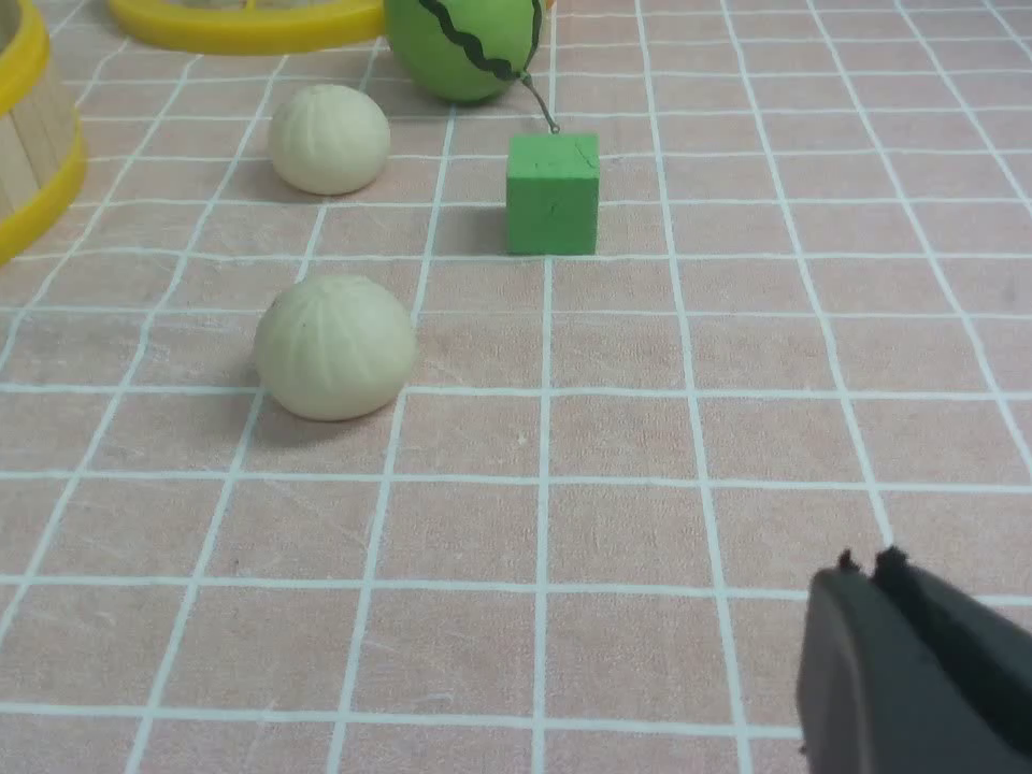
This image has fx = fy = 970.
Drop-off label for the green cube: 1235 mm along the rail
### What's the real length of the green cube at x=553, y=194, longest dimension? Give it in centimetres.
Best guess, 5.3 centimetres.

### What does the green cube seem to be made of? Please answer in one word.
Plastic

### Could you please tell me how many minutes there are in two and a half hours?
150 minutes

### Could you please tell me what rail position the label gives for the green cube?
The label gives a rail position of 1235 mm.

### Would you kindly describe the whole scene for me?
A pinkish surface with a grid of light lines holds some pale round objects, a green cube and a larger green rounded object with dark wavy stripes. Items with yellow rims are partly visible along the top and left edges. A dark, blurry shape, probably part of the gripper, pokes in at the lower right.

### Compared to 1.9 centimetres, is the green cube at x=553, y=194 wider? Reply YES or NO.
YES

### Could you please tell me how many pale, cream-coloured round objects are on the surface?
Two round objects

